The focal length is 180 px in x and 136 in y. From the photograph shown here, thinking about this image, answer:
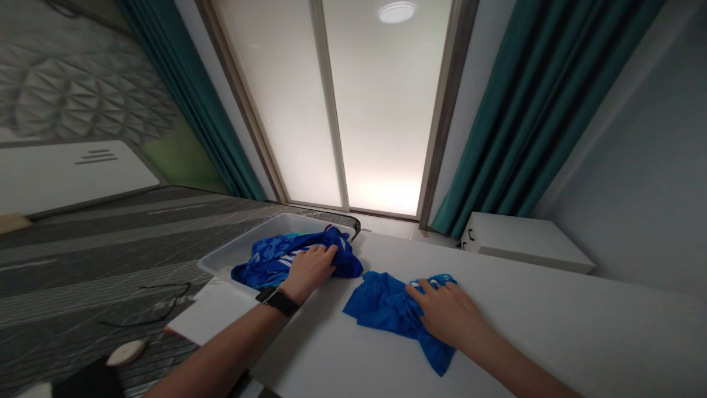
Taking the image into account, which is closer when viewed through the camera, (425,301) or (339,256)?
(425,301)

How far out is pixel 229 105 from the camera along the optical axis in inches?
65.99

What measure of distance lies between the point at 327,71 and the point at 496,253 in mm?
1792

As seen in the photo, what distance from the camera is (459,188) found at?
1.234 m

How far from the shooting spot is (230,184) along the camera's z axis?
2285mm

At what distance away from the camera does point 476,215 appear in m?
1.230

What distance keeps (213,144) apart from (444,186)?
230.6cm

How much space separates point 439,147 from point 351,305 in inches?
50.35

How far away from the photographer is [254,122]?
5.831 feet

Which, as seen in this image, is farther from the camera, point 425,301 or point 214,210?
point 214,210

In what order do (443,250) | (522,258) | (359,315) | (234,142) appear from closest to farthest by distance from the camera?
(359,315), (443,250), (522,258), (234,142)

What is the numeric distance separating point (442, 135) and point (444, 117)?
0.443 feet

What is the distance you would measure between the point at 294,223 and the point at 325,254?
316mm

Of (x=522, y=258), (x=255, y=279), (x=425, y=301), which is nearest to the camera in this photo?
(x=425, y=301)

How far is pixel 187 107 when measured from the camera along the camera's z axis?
173.7 cm

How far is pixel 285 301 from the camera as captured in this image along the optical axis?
12.00 inches

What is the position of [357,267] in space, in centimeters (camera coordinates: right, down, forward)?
(1.1, 22.4, 45.8)

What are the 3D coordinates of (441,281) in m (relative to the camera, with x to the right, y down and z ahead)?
(0.178, 0.223, 0.373)

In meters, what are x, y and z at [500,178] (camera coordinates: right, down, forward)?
(0.870, -0.163, 1.068)

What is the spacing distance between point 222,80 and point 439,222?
7.738 feet

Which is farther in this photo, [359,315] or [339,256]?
[339,256]

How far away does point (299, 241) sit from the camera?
49.8 cm

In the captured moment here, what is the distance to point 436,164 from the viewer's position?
1.308 m
